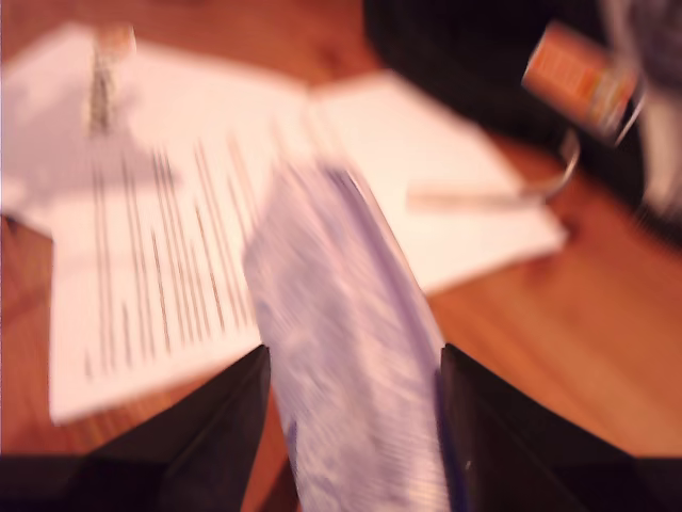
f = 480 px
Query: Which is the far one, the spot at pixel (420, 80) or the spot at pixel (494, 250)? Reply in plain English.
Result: The spot at pixel (420, 80).
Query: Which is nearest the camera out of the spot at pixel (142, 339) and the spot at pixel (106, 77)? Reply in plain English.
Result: The spot at pixel (142, 339), it seems.
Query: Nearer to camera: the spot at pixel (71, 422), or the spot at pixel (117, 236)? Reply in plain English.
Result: The spot at pixel (71, 422) is closest.
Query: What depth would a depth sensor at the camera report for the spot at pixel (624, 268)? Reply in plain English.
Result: The depth is 0.280 m.
